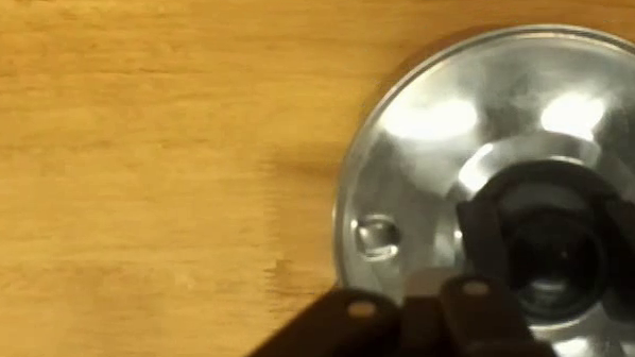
- How far is the surface at (627, 91) from me, looking through this camera?
- 166 mm
- How far is the knob located at (553, 267) from me, looking through this camera?
- 158 mm
- How far is the surface at (514, 21) from me, looking through this camera?
- 292 mm
- How far is the surface at (360, 308) from me, looking through this camera?
- 119 mm
- How far is the surface at (195, 344) from me, looking through this camera?
- 359 mm
- How far is the surface at (263, 38) from me, looking through this camera?
- 306 mm
- Is the surface at (537, 95) less than 200 mm from the camera?
- yes
- How far does the camera sit from the surface at (507, 180)?
- 167 mm
